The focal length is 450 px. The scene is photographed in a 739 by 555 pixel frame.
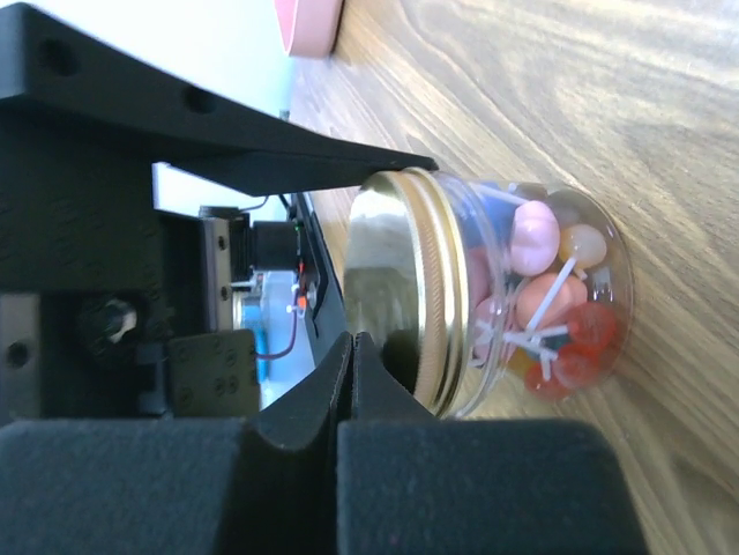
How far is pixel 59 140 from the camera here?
0.110m

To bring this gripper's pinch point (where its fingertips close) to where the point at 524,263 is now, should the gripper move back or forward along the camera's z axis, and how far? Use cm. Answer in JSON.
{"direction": "back", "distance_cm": 2.4}

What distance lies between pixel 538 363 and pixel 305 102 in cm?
52.8

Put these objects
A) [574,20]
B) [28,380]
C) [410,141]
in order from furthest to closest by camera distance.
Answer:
[410,141]
[574,20]
[28,380]

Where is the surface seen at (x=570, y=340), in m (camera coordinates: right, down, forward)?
(0.057, 0.017, 0.129)

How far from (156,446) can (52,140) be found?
0.107 m

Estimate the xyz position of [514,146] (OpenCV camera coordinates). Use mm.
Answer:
(59, -56, 189)

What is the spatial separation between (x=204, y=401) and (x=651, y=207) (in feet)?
0.502

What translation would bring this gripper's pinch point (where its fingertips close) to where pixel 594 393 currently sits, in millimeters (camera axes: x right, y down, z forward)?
(81, 19, 3)

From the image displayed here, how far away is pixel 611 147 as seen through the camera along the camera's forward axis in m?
0.144

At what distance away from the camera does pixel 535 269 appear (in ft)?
0.412

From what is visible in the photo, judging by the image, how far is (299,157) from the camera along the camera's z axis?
13.7 cm

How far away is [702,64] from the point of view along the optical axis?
116mm

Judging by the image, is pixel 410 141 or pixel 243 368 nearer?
pixel 243 368

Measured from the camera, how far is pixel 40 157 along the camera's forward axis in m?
0.105

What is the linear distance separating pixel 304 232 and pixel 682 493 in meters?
0.471

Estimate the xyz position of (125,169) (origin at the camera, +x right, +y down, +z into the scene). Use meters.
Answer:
(-0.070, -0.031, 0.128)

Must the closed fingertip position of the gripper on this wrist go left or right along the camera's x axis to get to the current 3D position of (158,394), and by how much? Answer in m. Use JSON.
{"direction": "left", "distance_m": 0.061}

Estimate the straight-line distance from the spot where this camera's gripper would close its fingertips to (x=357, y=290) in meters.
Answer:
0.020

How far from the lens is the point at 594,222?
0.456 ft

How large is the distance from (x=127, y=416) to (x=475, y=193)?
124 millimetres

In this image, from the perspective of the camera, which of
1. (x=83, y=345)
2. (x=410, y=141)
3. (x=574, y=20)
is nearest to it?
(x=83, y=345)

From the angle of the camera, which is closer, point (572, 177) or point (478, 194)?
point (478, 194)

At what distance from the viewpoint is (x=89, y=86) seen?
0.338 feet

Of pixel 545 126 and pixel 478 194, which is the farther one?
pixel 545 126

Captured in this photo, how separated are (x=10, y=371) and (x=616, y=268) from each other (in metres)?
0.161

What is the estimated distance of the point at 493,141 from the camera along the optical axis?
0.202m
